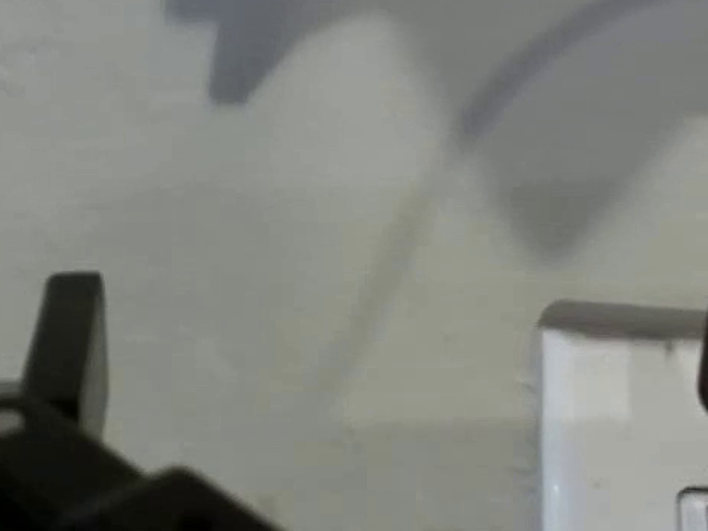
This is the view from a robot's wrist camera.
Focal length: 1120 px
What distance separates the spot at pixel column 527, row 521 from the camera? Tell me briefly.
8.4 inches, roughly.
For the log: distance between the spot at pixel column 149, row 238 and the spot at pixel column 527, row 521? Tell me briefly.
Somewhere around 3.5 inches.
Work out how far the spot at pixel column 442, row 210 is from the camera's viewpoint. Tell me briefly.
It's about 8.8 inches away.
